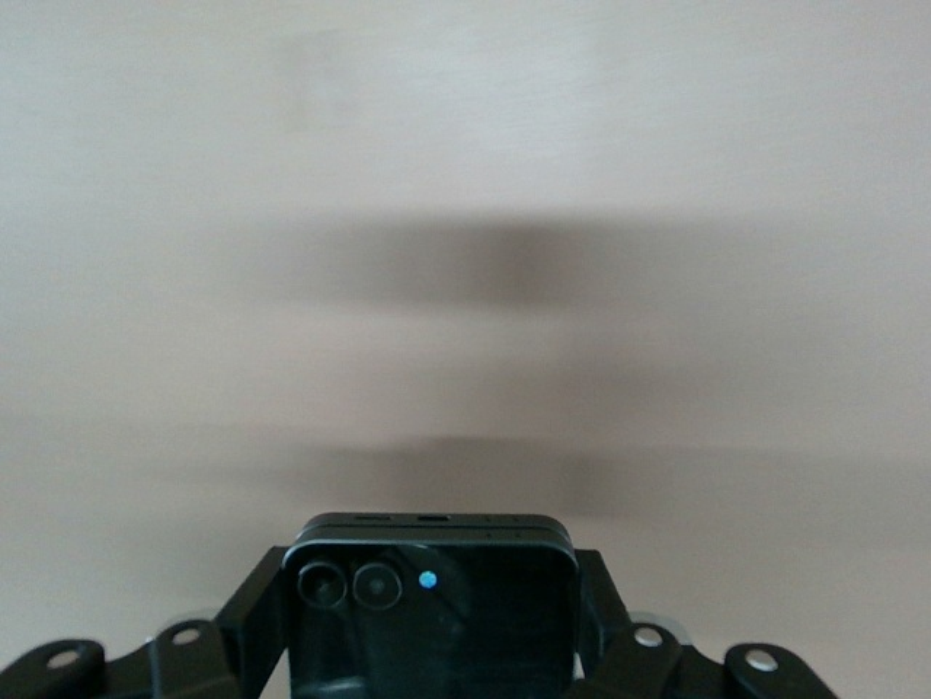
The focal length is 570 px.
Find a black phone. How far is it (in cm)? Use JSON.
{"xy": [412, 605], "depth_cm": 13.0}
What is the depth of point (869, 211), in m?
0.181
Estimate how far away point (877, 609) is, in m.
0.225
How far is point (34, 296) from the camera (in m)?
0.222
